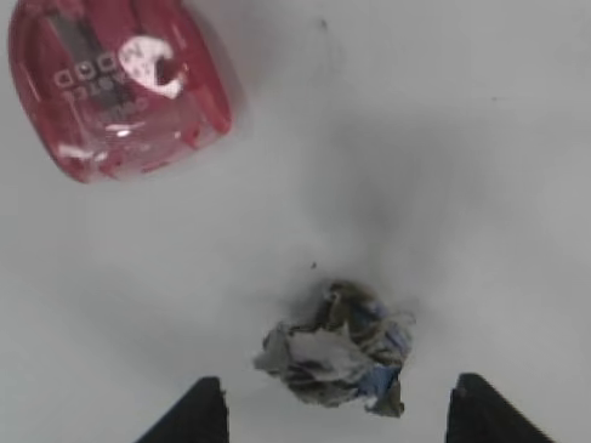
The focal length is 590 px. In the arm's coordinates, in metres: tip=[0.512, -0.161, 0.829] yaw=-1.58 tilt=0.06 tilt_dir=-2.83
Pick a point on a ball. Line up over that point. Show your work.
Ball: at (336, 355)
Going straight down, the gripper lands at: (333, 366)
Error right in the picture ≈ 0.000 m
Error up in the picture ≈ 0.004 m
Picture right, in the arm's axes = (cos(yaw), sin(yaw)) = (cos(-1.58), sin(-1.58)) = (-0.009, -1.000)
Picture up, in the arm's axes = (-sin(yaw), cos(yaw)) = (1.000, -0.009)
Move = error right * picture right + error up * picture up = 0.000 * (-0.009, -1.000) + 0.004 * (1.000, -0.009) = (0.004, 0.000) m
Target = tip + move = (0.512, -0.161) + (0.004, 0.000) = (0.516, -0.161) m
Length of the move = sqrt(0.004^2 + 0.000^2) = 0.004 m
Lined up before the move (within 0.02 m)? 0.004 < 0.02, so yes
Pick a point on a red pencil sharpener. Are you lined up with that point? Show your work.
Red pencil sharpener: at (121, 85)
Going straight down, the gripper lands at: (333, 366)
Error right in the picture ≈ -0.042 m
Error up in the picture ≈ 0.056 m
Picture right, in the arm's axes = (cos(yaw), sin(yaw)) = (cos(-1.58), sin(-1.58)) = (-0.009, -1.000)
Picture up, in the arm's axes = (-sin(yaw), cos(yaw)) = (1.000, -0.009)
Move = error right * picture right + error up * picture up = -0.042 * (-0.009, -1.000) + 0.056 * (1.000, -0.009) = (0.056, 0.041) m
Target = tip + move = (0.512, -0.161) + (0.056, 0.041) = (0.568, -0.120) m
Length of the move = sqrt(0.056^2 + 0.041^2) = 0.069 m
Lined up (within 0.02 m)? 0.069 >= 0.02, so no
